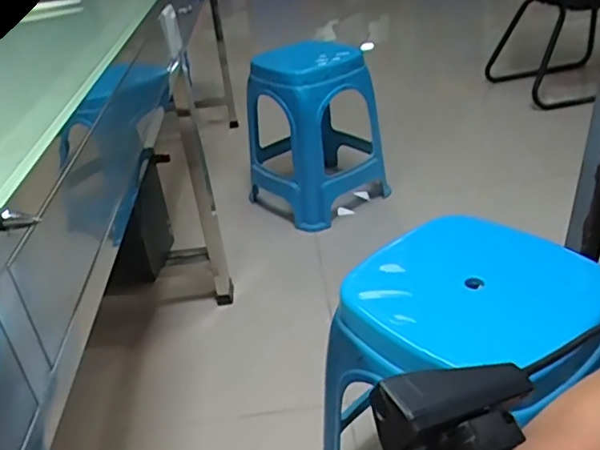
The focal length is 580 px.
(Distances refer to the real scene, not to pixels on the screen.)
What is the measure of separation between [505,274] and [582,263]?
9.1cm

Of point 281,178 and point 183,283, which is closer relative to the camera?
point 183,283

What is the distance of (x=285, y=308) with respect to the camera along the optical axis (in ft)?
4.38

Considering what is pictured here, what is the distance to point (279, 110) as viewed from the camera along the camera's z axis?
152.4 centimetres

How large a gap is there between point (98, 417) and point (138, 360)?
15.9cm

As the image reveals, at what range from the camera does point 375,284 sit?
0.72 m

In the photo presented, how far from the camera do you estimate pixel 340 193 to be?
66.74 inches

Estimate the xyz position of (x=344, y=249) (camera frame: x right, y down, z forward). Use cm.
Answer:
(13.1, 7.1, 169.9)

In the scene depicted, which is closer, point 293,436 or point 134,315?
point 293,436

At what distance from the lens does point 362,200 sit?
5.654 ft

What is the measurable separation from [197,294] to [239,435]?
1.319ft

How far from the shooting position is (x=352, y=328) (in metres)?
0.70

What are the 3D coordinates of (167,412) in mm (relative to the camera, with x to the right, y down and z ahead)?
(-268, 378, 1174)

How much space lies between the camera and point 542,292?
72.9 cm

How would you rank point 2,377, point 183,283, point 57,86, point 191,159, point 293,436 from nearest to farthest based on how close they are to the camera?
1. point 2,377
2. point 57,86
3. point 293,436
4. point 191,159
5. point 183,283

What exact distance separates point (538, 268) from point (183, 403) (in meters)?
0.77

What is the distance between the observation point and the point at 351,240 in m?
1.72

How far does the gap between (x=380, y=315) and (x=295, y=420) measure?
0.52 m

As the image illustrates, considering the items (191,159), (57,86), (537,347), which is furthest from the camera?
(191,159)

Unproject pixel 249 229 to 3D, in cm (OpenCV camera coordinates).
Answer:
(-15.9, 1.4, 183.3)

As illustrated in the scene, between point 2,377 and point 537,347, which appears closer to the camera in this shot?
point 2,377

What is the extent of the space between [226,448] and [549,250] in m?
0.73

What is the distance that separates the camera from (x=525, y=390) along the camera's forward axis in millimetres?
268
